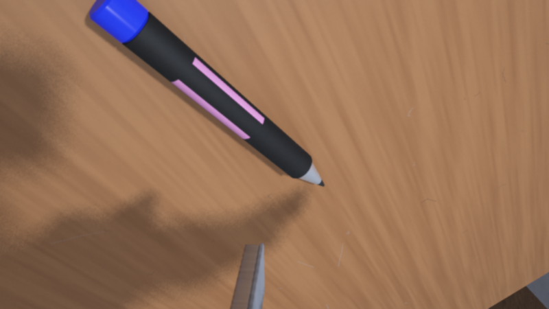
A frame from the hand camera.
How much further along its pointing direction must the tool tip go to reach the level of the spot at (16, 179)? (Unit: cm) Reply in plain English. The spot at (16, 179) lies ahead of the gripper tips, along the gripper axis, by 6 centimetres.
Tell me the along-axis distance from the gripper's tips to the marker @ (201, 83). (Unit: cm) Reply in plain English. Projected onto the approach axis, the distance from the fingertips to the marker @ (201, 83) comes to 6 centimetres.
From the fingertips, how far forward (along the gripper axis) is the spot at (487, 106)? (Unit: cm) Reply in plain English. Along the tool axis, the spot at (487, 106) sits beyond the tool tip by 14 centimetres.
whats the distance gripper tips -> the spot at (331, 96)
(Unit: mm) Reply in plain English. The distance separating the spot at (331, 96) from the fingertips is 104 millimetres.
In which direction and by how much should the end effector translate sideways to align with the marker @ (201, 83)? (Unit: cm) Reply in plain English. The arm's lateral step to align the jaws with the marker @ (201, 83) is 7 centimetres left.
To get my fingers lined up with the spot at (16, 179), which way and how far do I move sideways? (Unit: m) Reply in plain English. The side-to-side move that centers the gripper on the spot at (16, 179) is 0.14 metres left.
